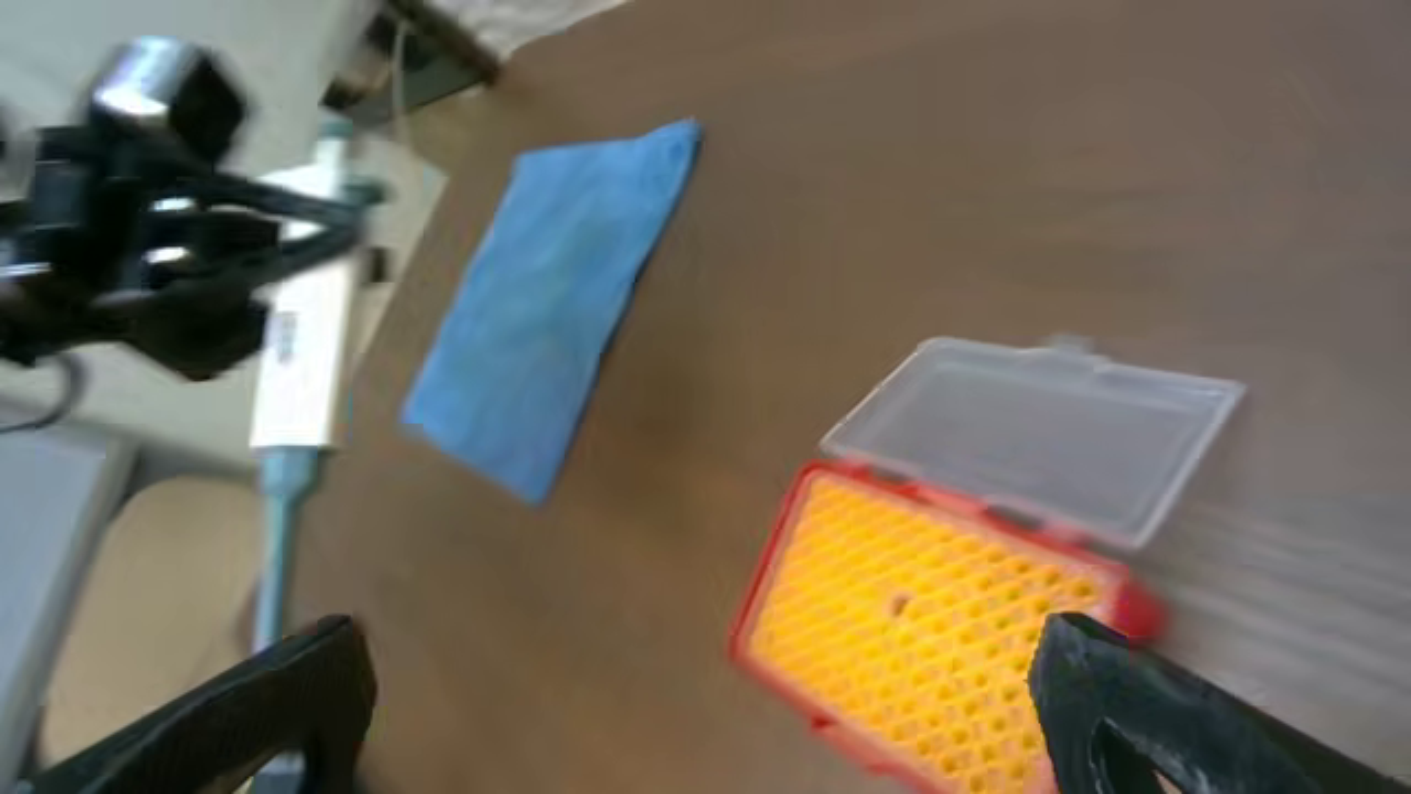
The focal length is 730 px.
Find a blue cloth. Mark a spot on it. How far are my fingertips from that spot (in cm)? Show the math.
Where the fingertips would meet: pixel (703, 624), depth ≈ 9.9 cm
Blue cloth: pixel (508, 376), depth ≈ 61.3 cm
Ahead = object depth - fingertip depth = 61.3 - 9.9 = 51.4 cm
Right of the fingertips ≈ -16.4 cm
Down from the fingertips ≈ -5.3 cm
Total distance = √(ahead² + right² + down²) = √(51.4² + (-16.4)² + (-5.3)²) = 54.2 cm
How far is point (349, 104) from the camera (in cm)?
145.7
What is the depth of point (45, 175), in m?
0.267
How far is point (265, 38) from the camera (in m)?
1.385
